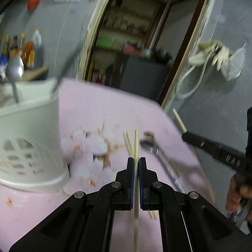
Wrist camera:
The depth of the pink flowered cloth near (103,108) is 32.6 centimetres.
The depth of point (120,177) is 9.1 centimetres.
The depth of point (134,71) is 107.4 centimetres.
The depth of point (97,63) is 172.9 centimetres.
The depth of point (170,117) is 103.2 centimetres.
The depth of point (179,168) is 22.3 centimetres.
The 3D distance between point (170,117) and the pink flowered cloth near (103,108) comes to 84.6 centimetres.
